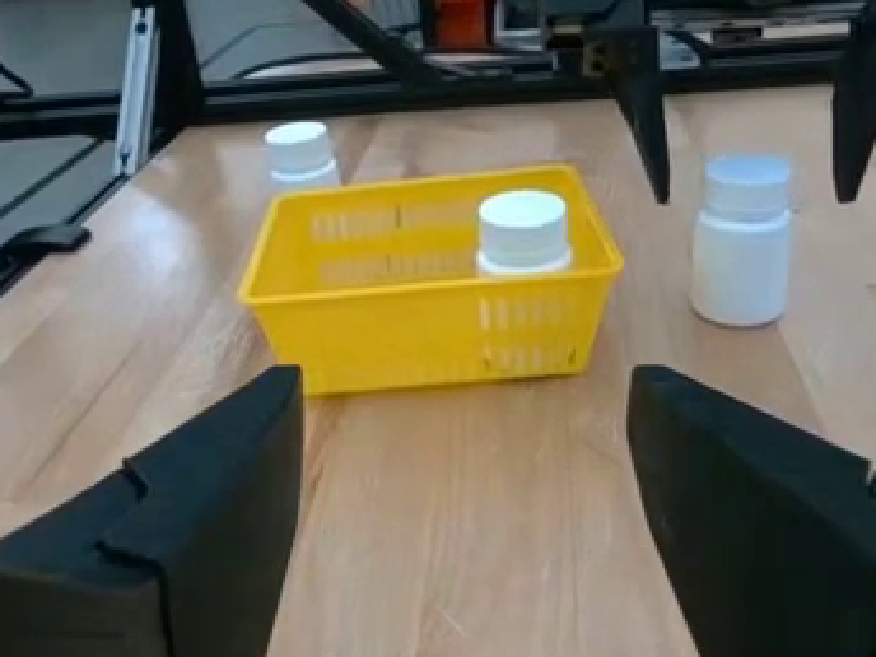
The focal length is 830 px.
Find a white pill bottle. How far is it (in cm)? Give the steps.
Location: (744, 222)
Edges: (741, 156), (741, 327)
Span in the image = 327 - 156 = 171 px
Actual span ~ 7.6 cm
Depth = focal length * actual span / span in the image = 830 * 7.6 / 171 = 36.9 cm
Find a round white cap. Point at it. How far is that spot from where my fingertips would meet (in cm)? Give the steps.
Where the fingertips would meet: at (463, 396), depth ~ 10.9 cm
Round white cap: at (523, 240), depth ~ 32.6 cm
Ahead = object depth - fingertip depth = 32.6 - 10.9 = 21.7 cm
Right of the fingertips ~ 4.5 cm
Down from the fingertips ~ -2.5 cm
Distance = sqrt(ahead**2 + right**2 + down**2) = sqrt(21.7**2 + 4.5**2 + (-2.5)**2) = 22.3 cm
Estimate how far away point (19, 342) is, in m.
0.443
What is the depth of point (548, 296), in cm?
32.7
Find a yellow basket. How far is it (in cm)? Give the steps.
Location: (365, 291)
Edges: (240, 297), (621, 264)
Span in the image = sqrt((621 - 240)**2 + (297 - 264)**2) = 382 px
Actual span ~ 15.3 cm
Depth = focal length * actual span / span in the image = 830 * 15.3 / 382 = 33.2 cm
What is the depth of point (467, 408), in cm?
34.6
